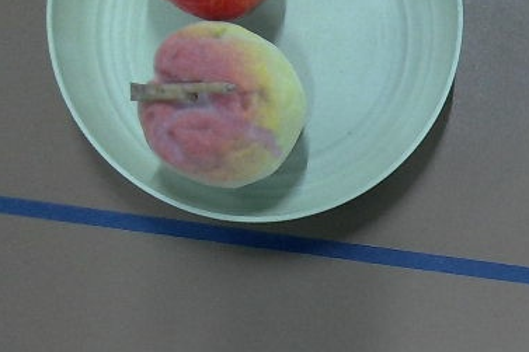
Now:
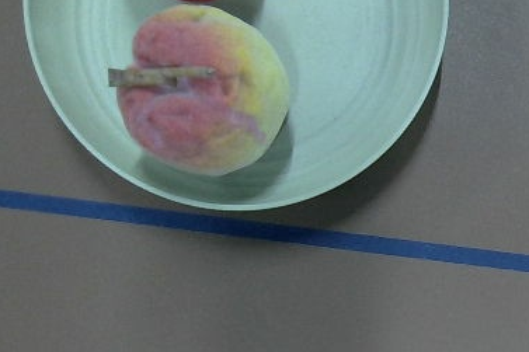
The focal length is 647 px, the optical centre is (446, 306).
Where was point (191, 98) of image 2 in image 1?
[211, 113]
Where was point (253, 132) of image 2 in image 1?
[270, 146]
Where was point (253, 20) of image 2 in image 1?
[273, 37]
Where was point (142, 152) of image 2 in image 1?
[161, 164]
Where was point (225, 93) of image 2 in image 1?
[244, 108]
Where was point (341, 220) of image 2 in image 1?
[354, 233]
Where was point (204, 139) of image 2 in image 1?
[222, 153]
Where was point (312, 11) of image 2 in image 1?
[328, 28]
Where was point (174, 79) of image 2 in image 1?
[195, 94]
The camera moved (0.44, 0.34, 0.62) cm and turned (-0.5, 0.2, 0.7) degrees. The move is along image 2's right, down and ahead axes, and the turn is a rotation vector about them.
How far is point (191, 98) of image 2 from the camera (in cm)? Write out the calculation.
Same point in image 1: (211, 113)
Lens distortion: small
Corrected for the turn = (211, 113) rotated by (0.5, -0.2, -0.7) degrees = (205, 109)
Parallax in x = 205 - 191 = 14 px
Pixels from centre = 205 - 446 = -241 px
Depth = (focal length · move right - pixels from centre · move ahead) / parallax = (647 · 0.44 - (-241) · 0.62) / 14 = (284.68 - (-149.42)) / 14 = 434.1 / 14 = 31.0 cm
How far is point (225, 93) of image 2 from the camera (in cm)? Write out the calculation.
Same point in image 1: (244, 108)
Lens distortion: small
Corrected for the turn = (244, 108) rotated by (0.5, -0.2, -0.7) degrees = (239, 104)
Parallax in x = 239 - 225 = 14 px
Pixels from centre = 239 - 446 = -207 px
Depth = (focal length · move right - pixels from centre · move ahead) / parallax = (647 · 0.44 - (-207) · 0.62) / 14 = (284.68 - (-128.34)) / 14 = 413.02 / 14 = 29.5 cm
